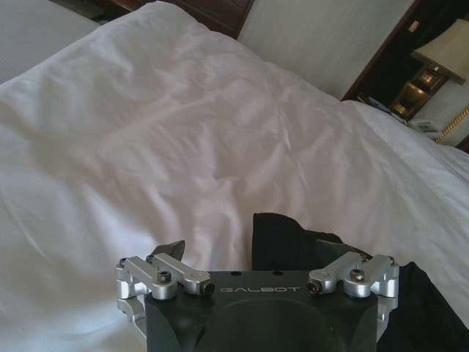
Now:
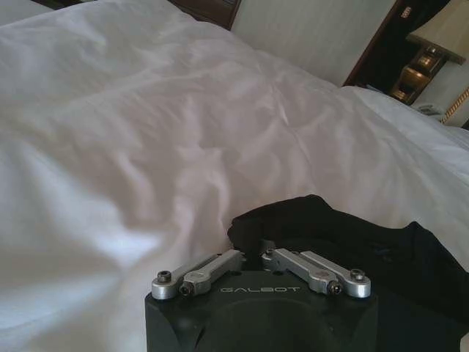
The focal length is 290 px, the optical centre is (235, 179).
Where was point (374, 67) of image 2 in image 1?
[377, 77]
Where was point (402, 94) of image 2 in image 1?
[402, 109]
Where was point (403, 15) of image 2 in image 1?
[410, 29]
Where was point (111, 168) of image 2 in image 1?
[146, 201]
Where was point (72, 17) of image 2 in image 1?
[103, 42]
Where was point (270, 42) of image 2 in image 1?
[278, 47]
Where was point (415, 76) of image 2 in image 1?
[416, 92]
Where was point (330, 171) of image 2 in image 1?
[324, 198]
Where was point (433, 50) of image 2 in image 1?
[435, 69]
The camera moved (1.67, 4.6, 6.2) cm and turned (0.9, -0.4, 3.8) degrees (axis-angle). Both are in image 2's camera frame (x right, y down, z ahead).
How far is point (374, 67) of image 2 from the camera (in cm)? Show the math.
Same point in image 1: (377, 77)
Lens distortion: small
Corrected for the turn = (377, 77) rotated by (-0.9, 0.4, -3.8) degrees = (372, 73)
Shift in y = 73 − 67 = 6 px, too small to triangulate
Depth ≈ 314.6 cm
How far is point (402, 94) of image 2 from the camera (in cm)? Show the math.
Same point in image 1: (402, 109)
Lens distortion: small
Corrected for the turn = (402, 109) rotated by (-0.9, 0.4, -3.8) degrees = (399, 103)
Shift in y = 103 − 94 = 9 px, too small to triangulate
Depth ≈ 222.7 cm
